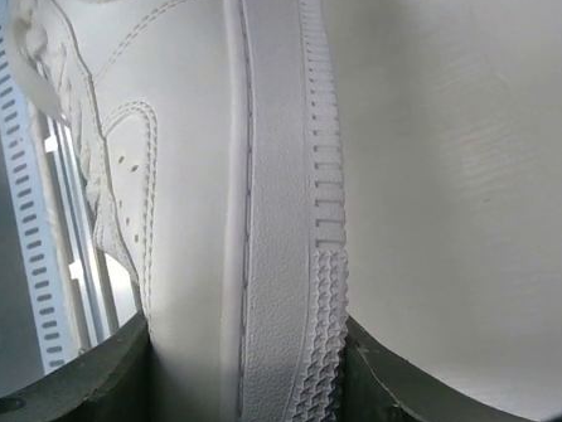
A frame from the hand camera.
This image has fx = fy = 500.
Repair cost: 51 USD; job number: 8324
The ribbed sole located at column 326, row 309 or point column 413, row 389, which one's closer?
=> point column 413, row 389
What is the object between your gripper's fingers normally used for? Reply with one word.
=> Walking
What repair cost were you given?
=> The repair cost I was given is 51 USD.
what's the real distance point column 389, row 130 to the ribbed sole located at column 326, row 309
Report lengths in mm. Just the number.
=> 191
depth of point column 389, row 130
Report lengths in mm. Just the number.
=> 278
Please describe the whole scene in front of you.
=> A white shoe with visible stitching and a textured sole fills the middle of the view, held between the dark fingers of my gripper. To the right is a plain pale surface, and along the left edge there is a pale strip with a row of dark slots next to some shiny, straight rails.
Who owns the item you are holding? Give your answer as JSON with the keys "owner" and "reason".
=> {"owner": null, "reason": "The photo doesn't show who owns it, so I can't tell."}
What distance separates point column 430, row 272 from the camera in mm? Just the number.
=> 265
